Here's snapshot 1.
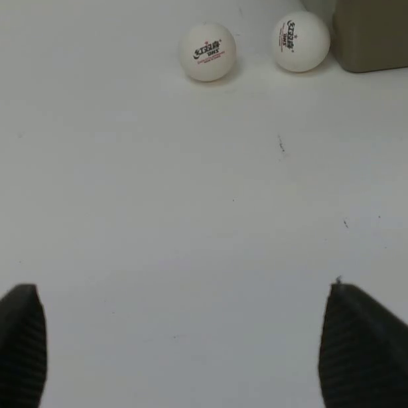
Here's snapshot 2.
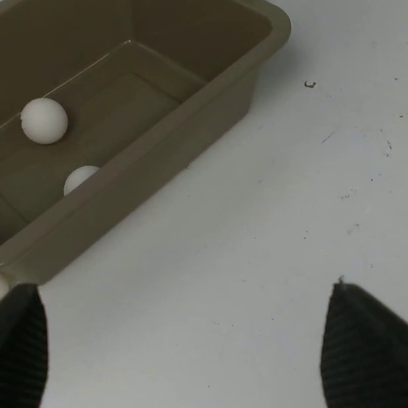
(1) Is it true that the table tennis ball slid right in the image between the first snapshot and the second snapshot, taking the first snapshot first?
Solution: no
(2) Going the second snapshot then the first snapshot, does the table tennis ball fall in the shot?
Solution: no
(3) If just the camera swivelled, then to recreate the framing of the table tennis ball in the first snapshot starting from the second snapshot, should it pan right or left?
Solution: left
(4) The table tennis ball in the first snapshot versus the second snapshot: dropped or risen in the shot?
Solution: risen
